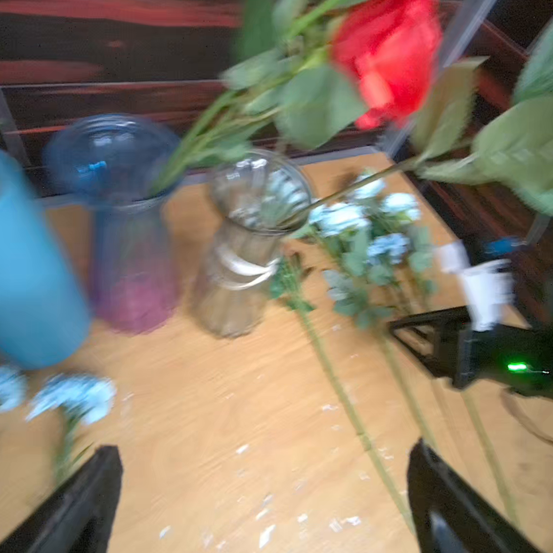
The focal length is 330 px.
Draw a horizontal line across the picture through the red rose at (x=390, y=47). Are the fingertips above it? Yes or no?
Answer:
No.
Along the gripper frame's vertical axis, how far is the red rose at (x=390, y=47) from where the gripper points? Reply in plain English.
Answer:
The gripper's vertical error to the red rose at (x=390, y=47), expressed in its own frame, is 4.3 inches up.
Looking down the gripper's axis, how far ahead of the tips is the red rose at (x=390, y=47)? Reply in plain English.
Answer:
The gripper's remaining advance to be level with the red rose at (x=390, y=47) is 5.2 inches.
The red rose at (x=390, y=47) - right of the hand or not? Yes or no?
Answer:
yes
